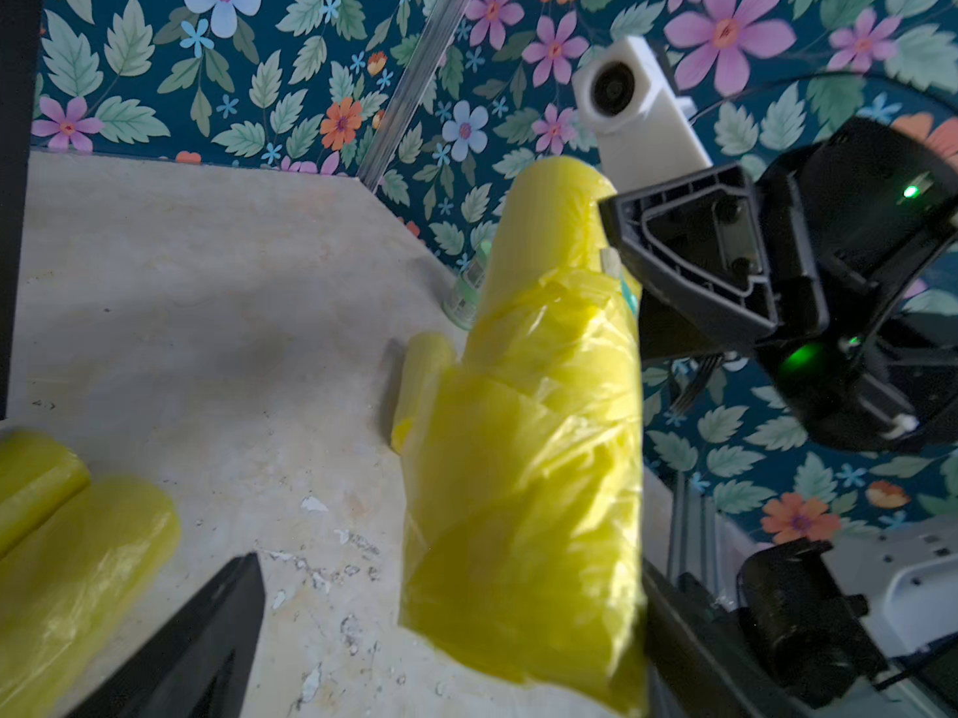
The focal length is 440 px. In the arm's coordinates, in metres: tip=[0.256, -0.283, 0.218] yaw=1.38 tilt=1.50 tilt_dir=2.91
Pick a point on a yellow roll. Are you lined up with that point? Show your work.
Yellow roll: pixel (1, 654)
Spot straight below the gripper: (444, 576)
Gap right in the picture ≈ -0.095 m
Gap up in the picture ≈ 0.021 m (measured parallel to the ground, though from here the point appears below the landing spot)
Picture right, in the arm's axes = (cos(yaw), sin(yaw)) = (cos(1.38), sin(1.38)) = (0.190, 0.982)
Picture up, in the arm's axes = (-sin(yaw), cos(yaw)) = (-0.982, 0.190)
Move = gap right × picture right + gap up × picture up = -0.095 × (0.190, 0.982) + 0.021 × (-0.982, 0.190) = (-0.039, -0.089) m
Target = tip + move = (0.256, -0.283) + (-0.039, -0.089) = (0.217, -0.372) m
Distance to move = √((-0.039)² + (-0.089)²) = 0.097 m
Lined up (within 0.02 m)? 0.097 ≥ 0.02, so no
